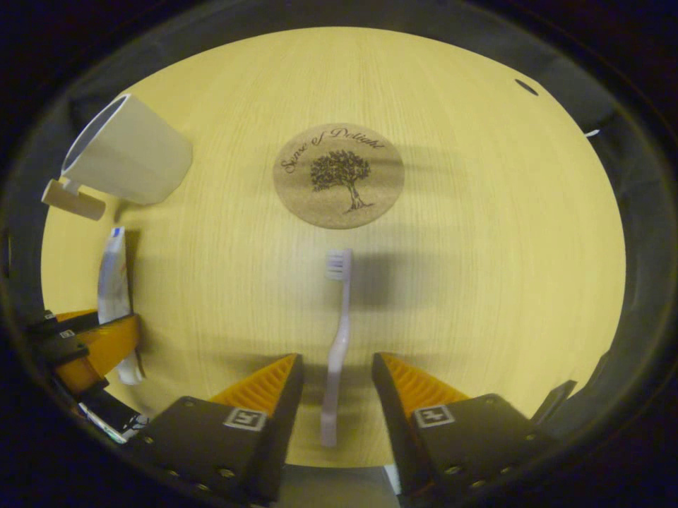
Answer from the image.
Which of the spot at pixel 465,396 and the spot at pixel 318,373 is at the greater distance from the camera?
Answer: The spot at pixel 318,373.
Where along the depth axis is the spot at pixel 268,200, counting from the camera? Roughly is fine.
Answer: Approx. 157 millimeters.
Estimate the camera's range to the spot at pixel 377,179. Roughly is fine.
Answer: Approx. 157 millimeters.
